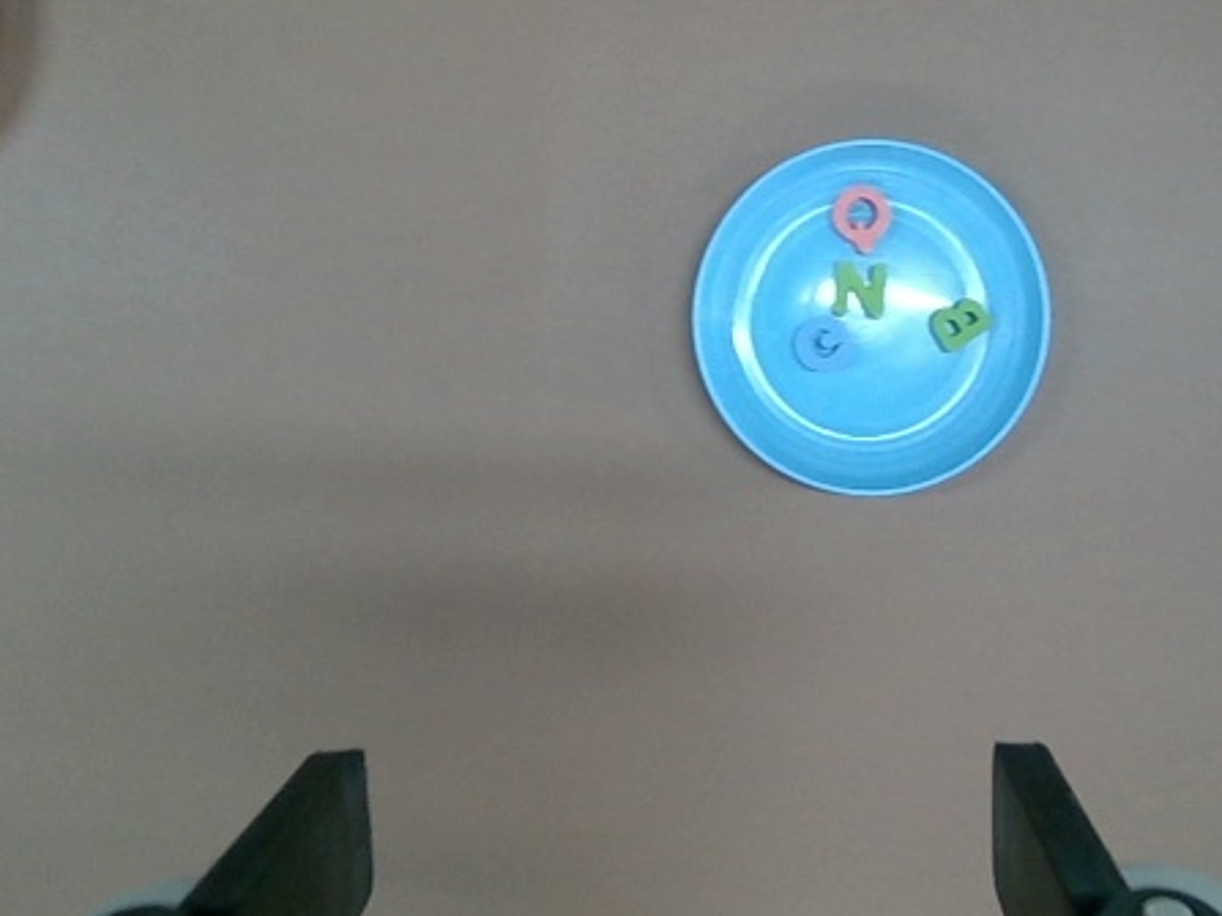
Measure the width of the blue plate at (873, 321) from the image. Tell me briefly. Answer: About 20 cm.
Say the depth of the blue plate at (873, 321). Answer in a sentence. Answer: I'd say 61 cm.
